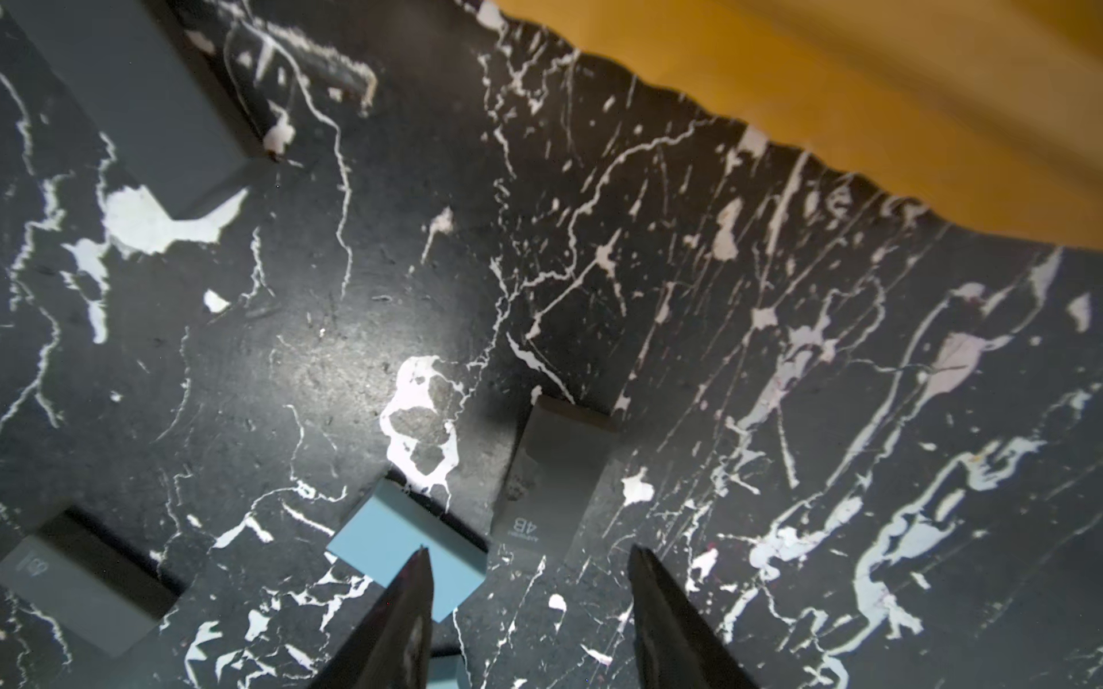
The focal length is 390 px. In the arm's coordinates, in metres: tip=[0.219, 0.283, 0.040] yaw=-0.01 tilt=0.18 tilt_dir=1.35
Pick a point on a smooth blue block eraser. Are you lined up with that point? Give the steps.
Smooth blue block eraser: at (392, 525)
Spot straight below the gripper: (537, 512)
Gap right in the image ≈ -0.043 m
Gap up in the image ≈ -0.003 m
Image right, in the arm's axes = (cos(yaw), sin(yaw)) = (cos(-0.01), sin(-0.01)) = (1.000, -0.010)
Image up, in the arm's axes = (-sin(yaw), cos(yaw)) = (0.010, 1.000)
Move = gap right × image right + gap up × image up = -0.043 × (1.000, -0.010) + (-0.003) × (0.010, 1.000) = (-0.043, -0.003) m
New position = tip + move = (0.219, 0.283) + (-0.043, -0.003) = (0.176, 0.280) m
Length of the move = √((-0.043)² + (-0.003)²) = 0.043 m
Lined up (within 0.02 m)? 0.043 ≥ 0.02, so no
